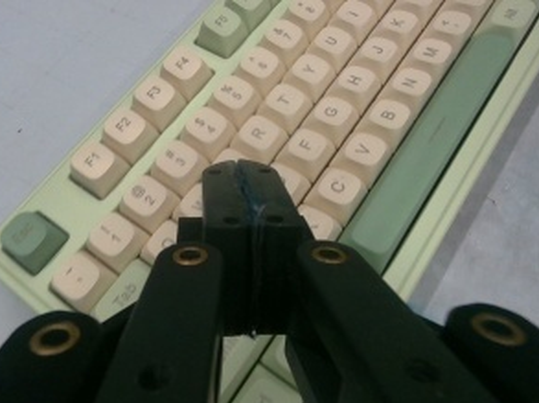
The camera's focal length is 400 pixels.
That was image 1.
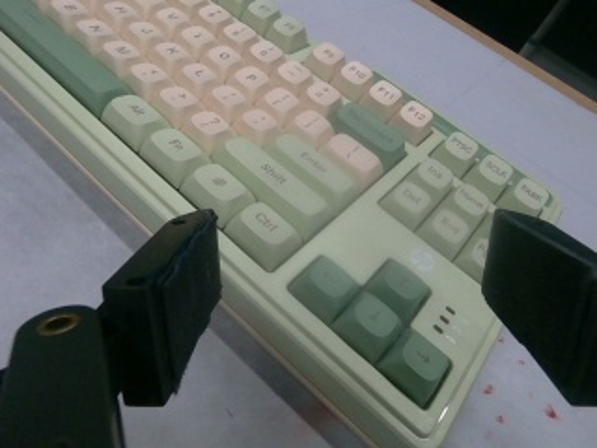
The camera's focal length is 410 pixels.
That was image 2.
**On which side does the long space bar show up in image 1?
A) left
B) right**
B

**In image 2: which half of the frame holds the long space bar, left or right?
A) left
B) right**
A

